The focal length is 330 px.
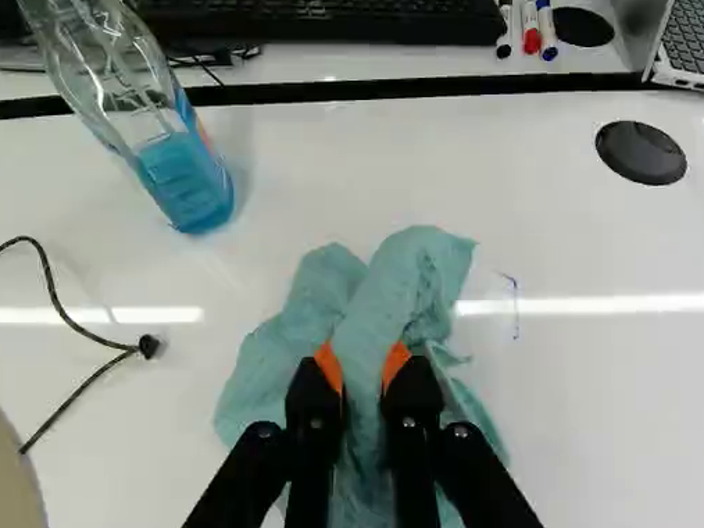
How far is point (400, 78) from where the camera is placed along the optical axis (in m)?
0.394

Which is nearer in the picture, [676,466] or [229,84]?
[676,466]

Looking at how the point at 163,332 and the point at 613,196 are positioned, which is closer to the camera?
the point at 163,332

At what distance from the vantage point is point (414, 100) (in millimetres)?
381

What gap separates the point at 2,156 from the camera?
35.2cm

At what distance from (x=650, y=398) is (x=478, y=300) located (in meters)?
0.135

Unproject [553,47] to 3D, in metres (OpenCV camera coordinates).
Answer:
(0.231, -0.247, 0.392)

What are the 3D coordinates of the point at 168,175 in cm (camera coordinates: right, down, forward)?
(-13.0, -6.2, 24.4)

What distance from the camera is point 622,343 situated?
241 mm

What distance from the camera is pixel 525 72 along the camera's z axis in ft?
1.290

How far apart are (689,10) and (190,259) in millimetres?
696

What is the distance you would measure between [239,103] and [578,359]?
0.411 m

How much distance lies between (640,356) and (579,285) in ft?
0.217

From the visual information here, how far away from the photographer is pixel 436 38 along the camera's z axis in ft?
1.351

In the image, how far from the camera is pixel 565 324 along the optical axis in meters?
0.250

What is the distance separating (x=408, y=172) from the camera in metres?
0.329

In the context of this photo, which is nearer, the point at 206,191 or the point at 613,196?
the point at 206,191

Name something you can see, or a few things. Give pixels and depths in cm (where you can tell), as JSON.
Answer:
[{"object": "clear spray bottle", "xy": [182, 174]}, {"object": "green towel", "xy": [424, 277], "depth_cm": 17.2}, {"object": "thin black cable", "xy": [49, 279]}, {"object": "black keyboard", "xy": [321, 11], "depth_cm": 40.3}]
